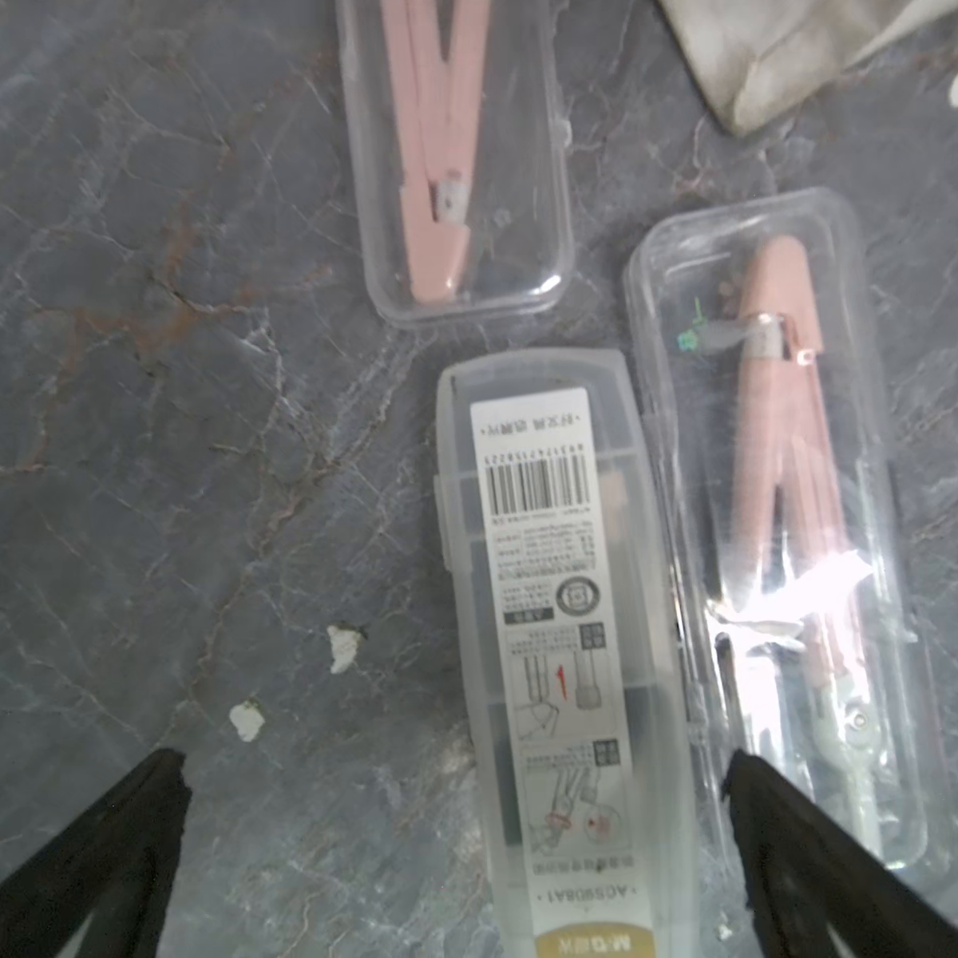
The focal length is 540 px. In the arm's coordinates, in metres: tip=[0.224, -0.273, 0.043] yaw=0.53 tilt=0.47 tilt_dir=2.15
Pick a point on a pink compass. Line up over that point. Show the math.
Pink compass: pixel (773, 419)
Where the gripper would land: (459, 718)
Error right in the image ≈ 0.069 m
Error up in the image ≈ 0.062 m
Image right, in the arm's axes = (cos(yaw), sin(yaw)) = (cos(0.53), sin(0.53)) = (0.863, 0.506)
Image up, in the arm's axes = (-sin(yaw), cos(yaw)) = (-0.506, 0.863)
Move = error right · image right + error up · image up = 0.069 · (0.863, 0.506) + 0.062 · (-0.506, 0.863) = (0.028, 0.088) m
Goal = tip + move = (0.224, -0.273) + (0.028, 0.088) = (0.252, -0.185) m
Length of the move = √(0.028² + 0.088²) = 0.092 m
Lined up before the move (within 0.02 m)? 0.092 ≥ 0.02, so no
